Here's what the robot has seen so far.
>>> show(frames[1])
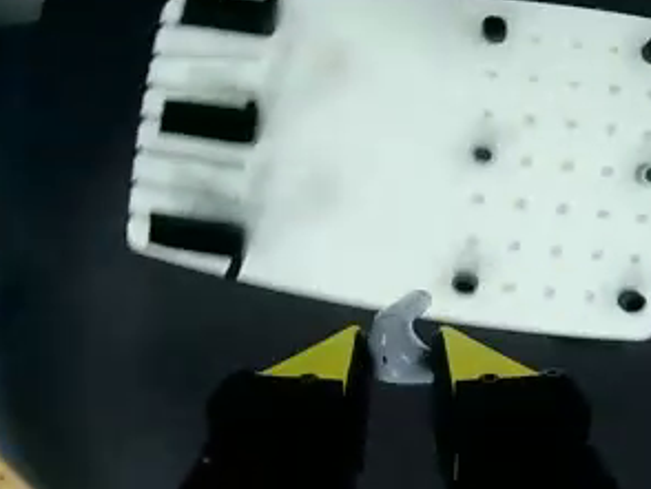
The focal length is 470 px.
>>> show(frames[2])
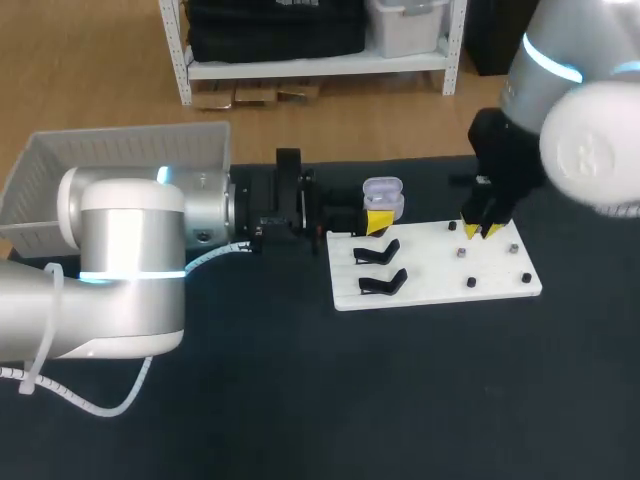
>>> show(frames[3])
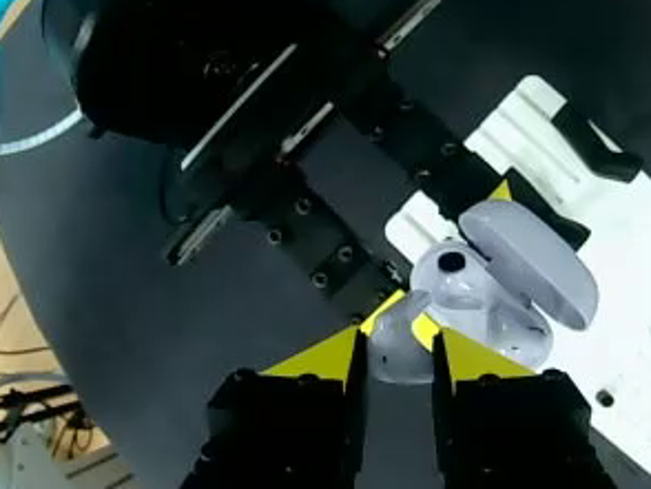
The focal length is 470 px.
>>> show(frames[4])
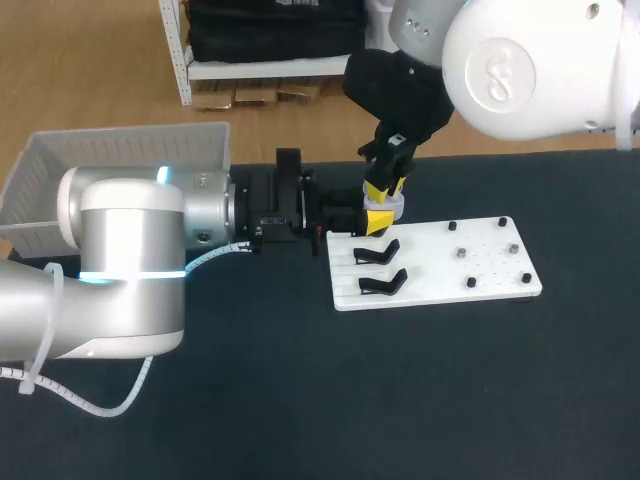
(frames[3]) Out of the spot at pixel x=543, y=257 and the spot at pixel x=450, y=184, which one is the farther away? The spot at pixel x=450, y=184
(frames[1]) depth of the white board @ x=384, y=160 Approximately 21.8 cm
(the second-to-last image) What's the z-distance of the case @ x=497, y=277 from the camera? Approximately 12.8 cm
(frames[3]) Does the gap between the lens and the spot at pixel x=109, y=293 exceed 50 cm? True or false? False
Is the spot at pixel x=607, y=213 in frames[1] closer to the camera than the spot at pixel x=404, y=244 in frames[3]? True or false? True
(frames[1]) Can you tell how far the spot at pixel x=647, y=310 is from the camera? Approximately 18.4 cm
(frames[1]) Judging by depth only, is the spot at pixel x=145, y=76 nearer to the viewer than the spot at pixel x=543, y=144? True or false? False
